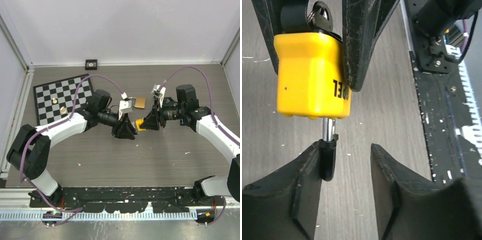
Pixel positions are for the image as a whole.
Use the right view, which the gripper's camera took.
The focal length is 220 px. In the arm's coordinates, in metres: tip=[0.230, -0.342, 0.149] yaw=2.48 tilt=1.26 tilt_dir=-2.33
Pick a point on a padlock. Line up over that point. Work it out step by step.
Padlock: at (310, 75)
Where the gripper would land: (315, 173)
Error right in the image: about -0.033 m
Error up in the image: about 0.013 m
Image right, in the arm's axes = (cos(yaw), sin(yaw)) = (cos(2.48), sin(2.48)) = (-0.789, 0.614)
Image up, in the arm's axes = (-sin(yaw), cos(yaw)) = (-0.614, -0.789)
Move = error right * image right + error up * image up = -0.033 * (-0.789, 0.614) + 0.013 * (-0.614, -0.789) = (0.018, -0.031) m
Goal = tip + move = (0.230, -0.342) + (0.018, -0.031) = (0.248, -0.373) m
Distance to move = sqrt(0.018^2 + (-0.031)^2) = 0.036 m
Lined up to begin with (within 0.02 m)? 0.036 >= 0.02, so no
